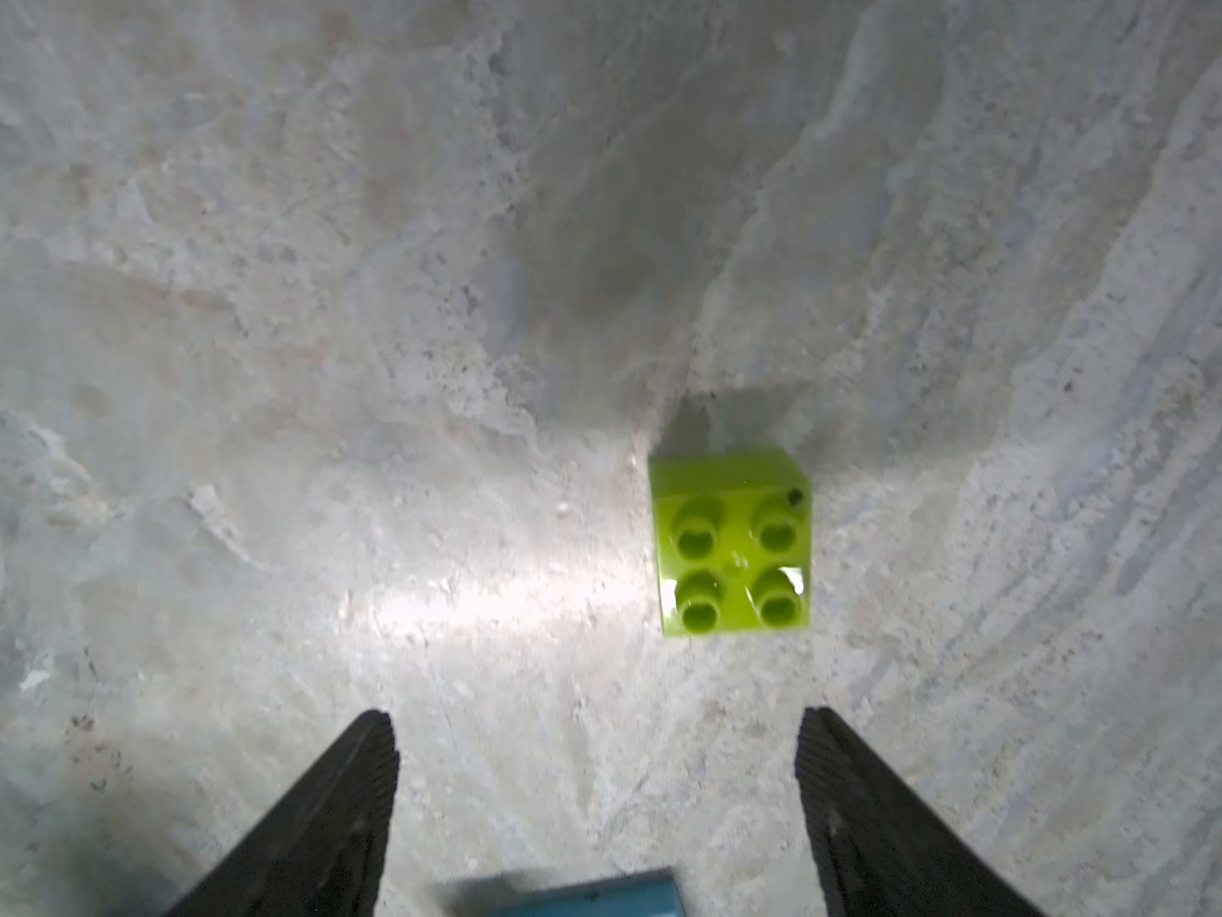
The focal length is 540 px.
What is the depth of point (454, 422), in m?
0.125
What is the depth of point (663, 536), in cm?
11.1
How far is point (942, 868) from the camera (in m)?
0.060
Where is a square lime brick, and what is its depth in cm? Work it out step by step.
Position in the image: (730, 504)
Endpoints: (655, 549), (811, 537)
Size in pixels = √((811 - 655)² + (549 - 537)²) = 156 px
True size ≈ 3.1 cm
Depth = focal length · true size / size in pixels = 540 · 3.1 / 156 = 10.7 cm
